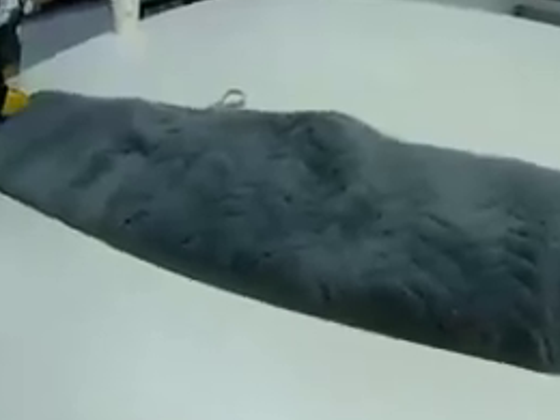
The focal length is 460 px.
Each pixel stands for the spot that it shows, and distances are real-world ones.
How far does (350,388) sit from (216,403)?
0.055 meters

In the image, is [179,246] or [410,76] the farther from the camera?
[410,76]

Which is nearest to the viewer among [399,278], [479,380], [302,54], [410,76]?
[479,380]

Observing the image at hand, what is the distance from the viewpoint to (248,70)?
0.550 m

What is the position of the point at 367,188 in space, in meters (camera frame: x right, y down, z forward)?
(0.051, -0.013, 0.266)

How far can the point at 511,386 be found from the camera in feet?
0.511

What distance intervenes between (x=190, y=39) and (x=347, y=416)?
0.731 m

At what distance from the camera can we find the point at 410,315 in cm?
18.8

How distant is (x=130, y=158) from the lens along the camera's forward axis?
342 mm

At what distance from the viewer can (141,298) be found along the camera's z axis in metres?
0.231

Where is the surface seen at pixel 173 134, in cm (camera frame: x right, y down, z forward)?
(-8.8, -5.9, 35.6)

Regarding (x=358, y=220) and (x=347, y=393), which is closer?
(x=347, y=393)

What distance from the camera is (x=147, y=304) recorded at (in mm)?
227

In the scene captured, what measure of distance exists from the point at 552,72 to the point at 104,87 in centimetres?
61.2

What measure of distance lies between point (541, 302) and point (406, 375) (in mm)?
71

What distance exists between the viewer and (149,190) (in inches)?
11.72

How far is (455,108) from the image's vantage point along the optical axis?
40.5 centimetres

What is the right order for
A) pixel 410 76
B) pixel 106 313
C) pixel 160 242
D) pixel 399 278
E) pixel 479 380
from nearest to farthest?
pixel 479 380
pixel 399 278
pixel 106 313
pixel 160 242
pixel 410 76

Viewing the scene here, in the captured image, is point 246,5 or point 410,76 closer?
point 410,76

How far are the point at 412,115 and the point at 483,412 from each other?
0.983ft

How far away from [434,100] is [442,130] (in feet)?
0.244

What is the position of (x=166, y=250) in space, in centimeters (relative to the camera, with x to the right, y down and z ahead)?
(-6.5, 2.1, 25.3)

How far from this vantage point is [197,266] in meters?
0.241
